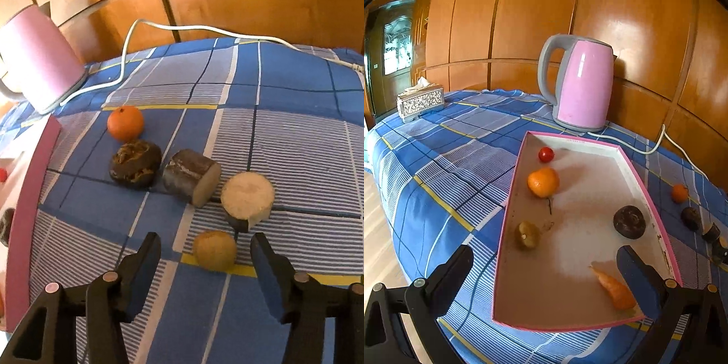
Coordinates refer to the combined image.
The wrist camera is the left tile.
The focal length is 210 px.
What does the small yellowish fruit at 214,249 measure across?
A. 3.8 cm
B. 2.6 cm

B

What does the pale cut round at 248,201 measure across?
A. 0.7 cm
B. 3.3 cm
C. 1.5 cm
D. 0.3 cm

B

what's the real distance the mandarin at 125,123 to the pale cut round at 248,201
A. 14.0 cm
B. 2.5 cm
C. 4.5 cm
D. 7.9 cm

A

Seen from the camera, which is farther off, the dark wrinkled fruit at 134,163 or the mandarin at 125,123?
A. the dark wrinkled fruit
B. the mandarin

B

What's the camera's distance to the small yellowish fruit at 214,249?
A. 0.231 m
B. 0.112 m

B

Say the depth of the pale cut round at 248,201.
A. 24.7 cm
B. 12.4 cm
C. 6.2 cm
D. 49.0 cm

B

